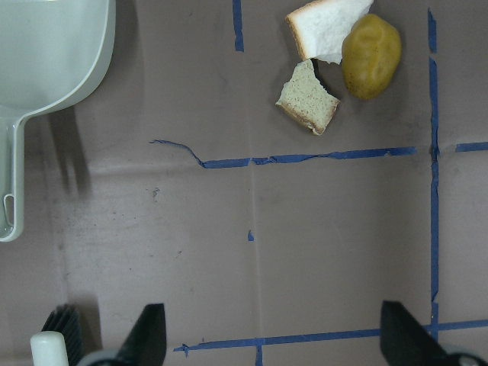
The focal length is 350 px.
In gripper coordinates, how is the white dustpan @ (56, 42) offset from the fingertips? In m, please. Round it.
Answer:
Left 0.24 metres, up 0.20 metres and forward 0.29 metres.
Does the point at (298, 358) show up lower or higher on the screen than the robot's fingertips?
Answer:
Lower.
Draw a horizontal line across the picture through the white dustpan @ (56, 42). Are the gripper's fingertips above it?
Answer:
No.
